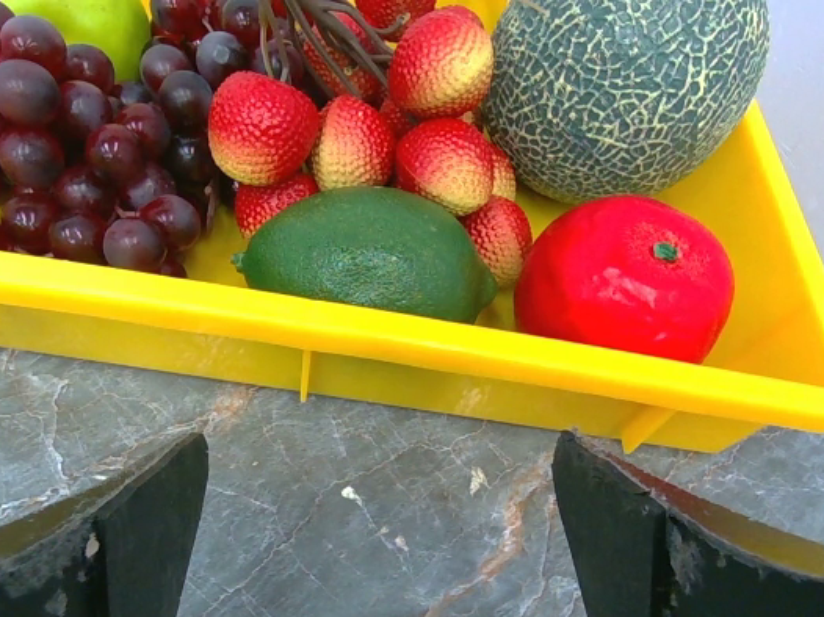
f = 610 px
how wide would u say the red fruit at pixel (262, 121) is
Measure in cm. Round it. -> 4 cm
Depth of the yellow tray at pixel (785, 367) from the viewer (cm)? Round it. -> Maybe 22 cm.
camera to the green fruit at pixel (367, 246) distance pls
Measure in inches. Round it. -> I'd estimate 8 in.
